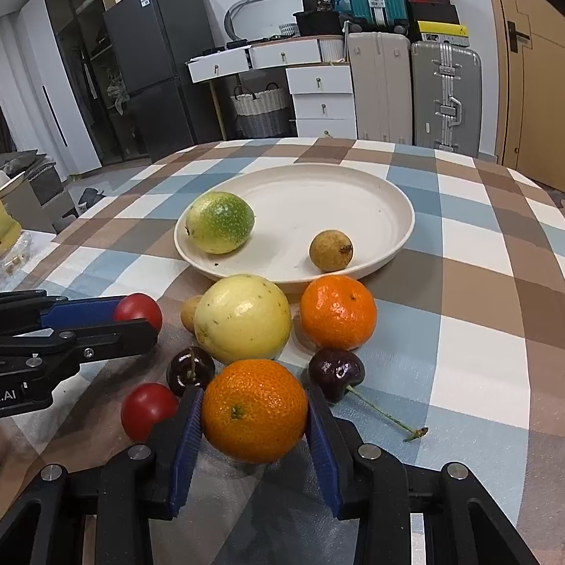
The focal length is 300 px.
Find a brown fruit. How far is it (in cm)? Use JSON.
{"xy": [330, 247], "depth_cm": 17.7}
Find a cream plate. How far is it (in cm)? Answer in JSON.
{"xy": [308, 199], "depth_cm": 26.6}
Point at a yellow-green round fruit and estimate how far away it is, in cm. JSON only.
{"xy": [242, 317], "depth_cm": 13.4}
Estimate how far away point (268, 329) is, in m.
0.137
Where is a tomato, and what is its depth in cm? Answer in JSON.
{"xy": [149, 403], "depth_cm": 12.8}
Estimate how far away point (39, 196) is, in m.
1.275
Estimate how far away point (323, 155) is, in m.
0.362
